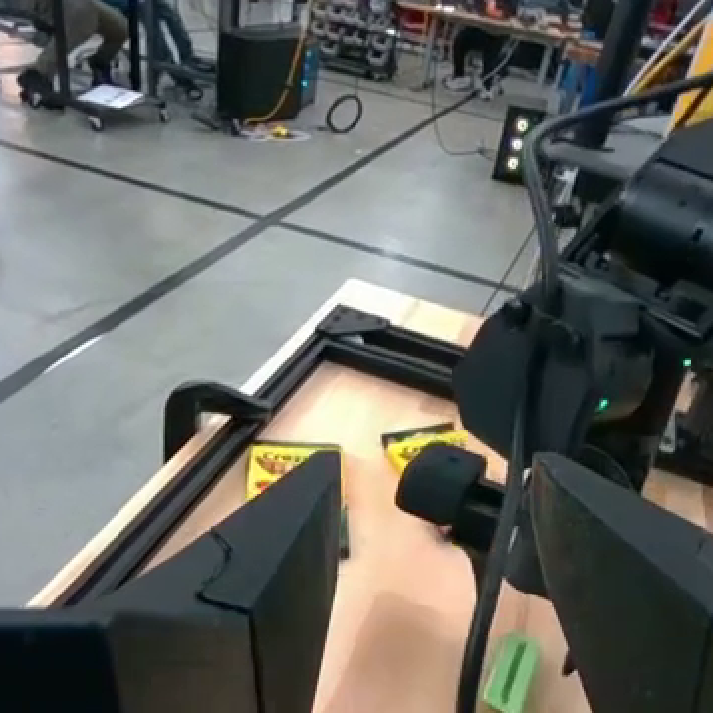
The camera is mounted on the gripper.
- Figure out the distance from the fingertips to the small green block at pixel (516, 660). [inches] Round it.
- roughly 13 in
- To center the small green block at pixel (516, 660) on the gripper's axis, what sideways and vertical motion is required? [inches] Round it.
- 3 in to the right and 9 in down
